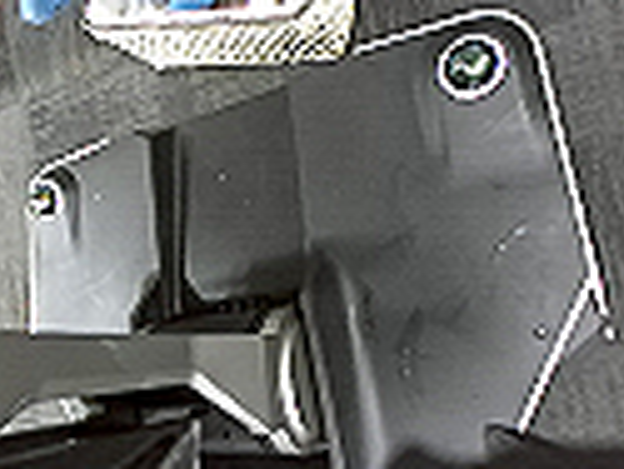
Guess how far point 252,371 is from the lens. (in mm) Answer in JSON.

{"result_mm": 370}

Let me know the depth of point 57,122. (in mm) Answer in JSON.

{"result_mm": 923}

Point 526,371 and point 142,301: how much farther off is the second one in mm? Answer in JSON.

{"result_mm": 123}

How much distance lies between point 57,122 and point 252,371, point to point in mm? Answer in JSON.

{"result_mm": 840}

